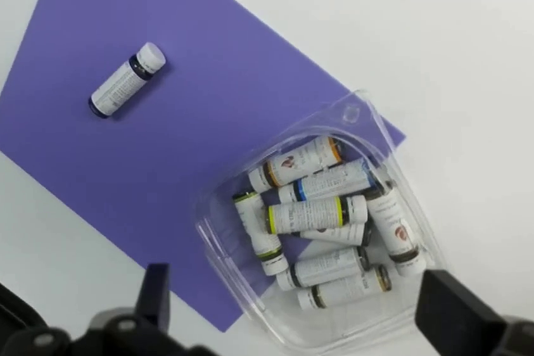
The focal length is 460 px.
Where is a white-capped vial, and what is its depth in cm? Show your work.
Position in the image: (144, 64)
Opposite edges: (92, 111), (160, 50)
Apparent span = sqrt((160 - 92)^2 + (111 - 50)^2) = 91 px
True span: about 8.1 cm
Depth = focal length * true span / apparent span = 460 * 8.1 / 91 = 40.9 cm
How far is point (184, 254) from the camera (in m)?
0.470
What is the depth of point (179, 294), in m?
0.491
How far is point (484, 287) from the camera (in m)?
0.392
